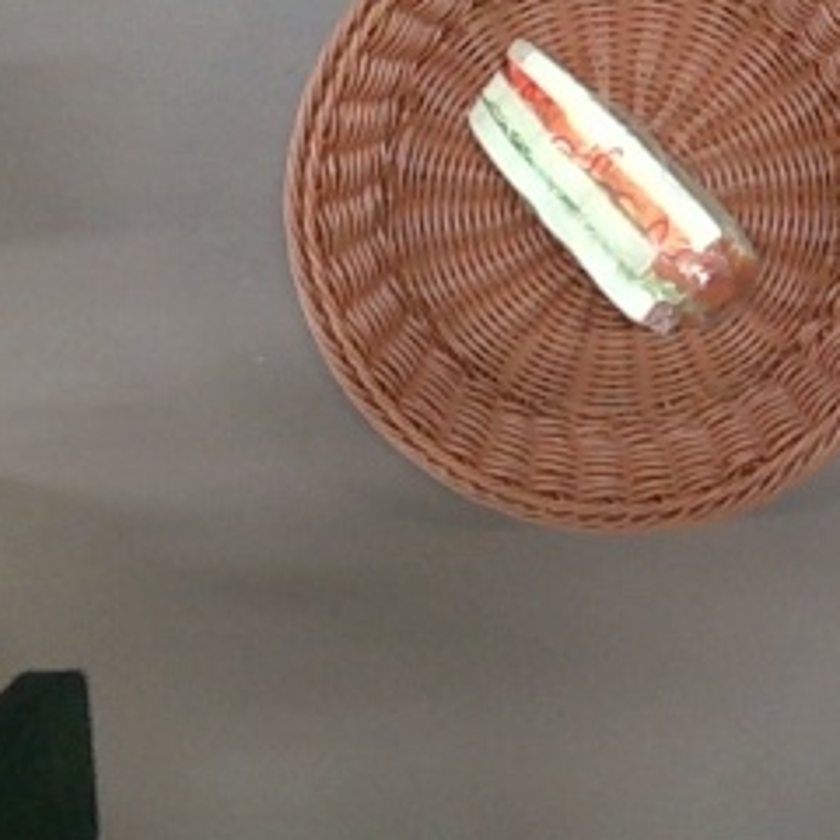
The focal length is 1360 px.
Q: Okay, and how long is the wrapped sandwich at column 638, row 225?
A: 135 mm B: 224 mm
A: A: 135 mm
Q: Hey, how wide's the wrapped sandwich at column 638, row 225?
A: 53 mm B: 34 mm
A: A: 53 mm
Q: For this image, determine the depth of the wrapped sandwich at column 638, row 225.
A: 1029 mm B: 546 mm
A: B: 546 mm
